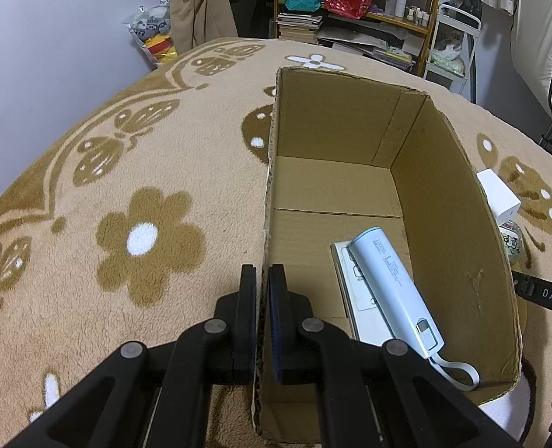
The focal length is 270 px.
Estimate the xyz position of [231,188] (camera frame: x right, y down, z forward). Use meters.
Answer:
(-0.044, -0.035, 0.260)

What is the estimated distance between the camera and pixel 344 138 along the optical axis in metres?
0.253

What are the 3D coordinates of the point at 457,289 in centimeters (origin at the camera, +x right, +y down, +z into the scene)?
(13.0, 4.9, 15.8)

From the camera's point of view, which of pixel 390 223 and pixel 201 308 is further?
pixel 390 223

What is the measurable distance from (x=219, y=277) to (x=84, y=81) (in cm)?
114.5

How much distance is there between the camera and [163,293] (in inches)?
7.86

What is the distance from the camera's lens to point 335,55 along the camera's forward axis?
465 mm

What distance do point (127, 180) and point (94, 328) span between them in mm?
165

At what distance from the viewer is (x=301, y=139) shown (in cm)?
26.1

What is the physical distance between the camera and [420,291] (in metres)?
0.207

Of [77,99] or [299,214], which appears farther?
[77,99]

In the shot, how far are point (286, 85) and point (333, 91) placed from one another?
41 mm

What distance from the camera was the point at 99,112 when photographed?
361mm

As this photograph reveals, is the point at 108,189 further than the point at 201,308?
Yes

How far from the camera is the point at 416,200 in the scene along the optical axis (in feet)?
0.745

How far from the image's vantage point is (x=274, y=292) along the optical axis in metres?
0.100

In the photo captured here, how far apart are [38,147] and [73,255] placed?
98.1 cm
